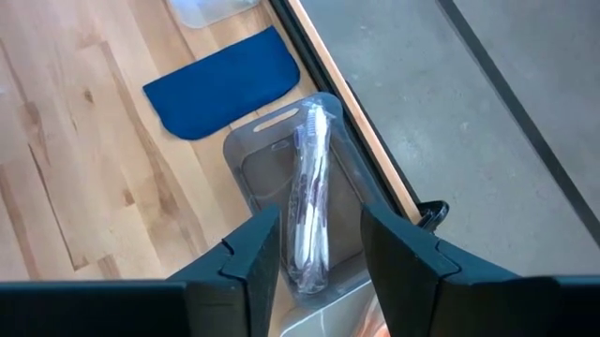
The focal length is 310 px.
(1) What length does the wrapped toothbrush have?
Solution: 20.2 centimeters
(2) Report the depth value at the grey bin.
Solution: 38.7 centimeters
